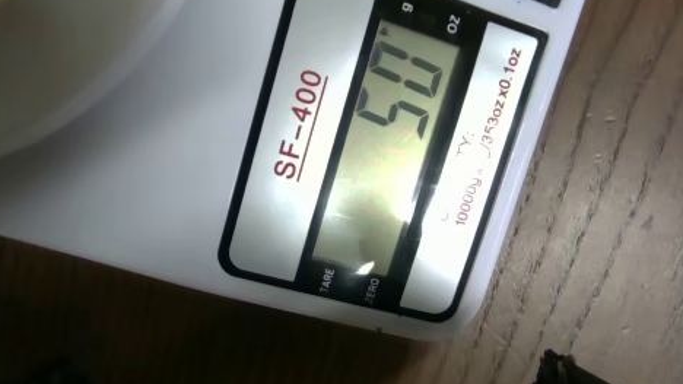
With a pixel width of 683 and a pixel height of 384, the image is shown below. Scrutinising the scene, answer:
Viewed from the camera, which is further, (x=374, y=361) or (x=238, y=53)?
(x=374, y=361)

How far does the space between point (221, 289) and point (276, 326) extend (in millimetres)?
29

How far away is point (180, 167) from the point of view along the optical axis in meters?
0.095

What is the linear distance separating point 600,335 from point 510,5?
90mm

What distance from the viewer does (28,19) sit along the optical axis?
0.078 meters

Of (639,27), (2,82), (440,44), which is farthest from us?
(639,27)

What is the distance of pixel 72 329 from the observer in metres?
0.119

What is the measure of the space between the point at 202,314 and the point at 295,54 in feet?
0.230

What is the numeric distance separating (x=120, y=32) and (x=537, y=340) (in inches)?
4.88

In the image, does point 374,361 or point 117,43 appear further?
point 374,361

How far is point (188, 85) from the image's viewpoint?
94mm

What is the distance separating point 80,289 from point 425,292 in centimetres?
8.8

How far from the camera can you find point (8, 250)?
0.381 ft

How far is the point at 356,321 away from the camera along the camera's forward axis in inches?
4.18

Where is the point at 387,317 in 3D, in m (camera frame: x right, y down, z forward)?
(0.010, 0.029, 0.107)

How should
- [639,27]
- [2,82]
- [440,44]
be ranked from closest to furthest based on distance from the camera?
[2,82]
[440,44]
[639,27]

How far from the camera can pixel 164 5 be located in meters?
0.087

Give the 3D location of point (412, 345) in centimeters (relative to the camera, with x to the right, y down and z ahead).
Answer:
(1.9, 4.1, 12.6)

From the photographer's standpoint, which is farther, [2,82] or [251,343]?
[251,343]

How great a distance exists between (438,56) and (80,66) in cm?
7.0

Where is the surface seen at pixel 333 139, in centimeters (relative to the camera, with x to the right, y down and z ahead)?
(-0.2, -1.1, 10.1)

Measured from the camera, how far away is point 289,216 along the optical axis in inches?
3.95

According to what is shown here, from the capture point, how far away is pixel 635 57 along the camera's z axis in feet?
0.411
